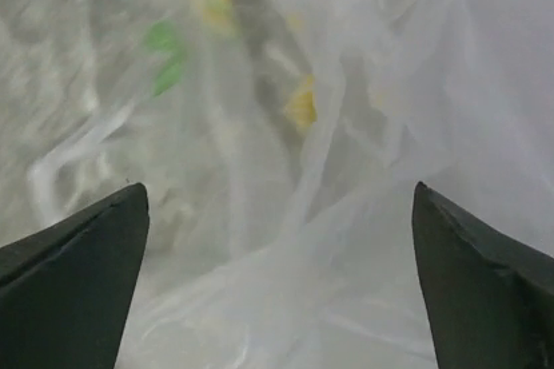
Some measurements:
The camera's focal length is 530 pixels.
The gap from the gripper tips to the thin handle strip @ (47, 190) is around twenty-five centimetres.
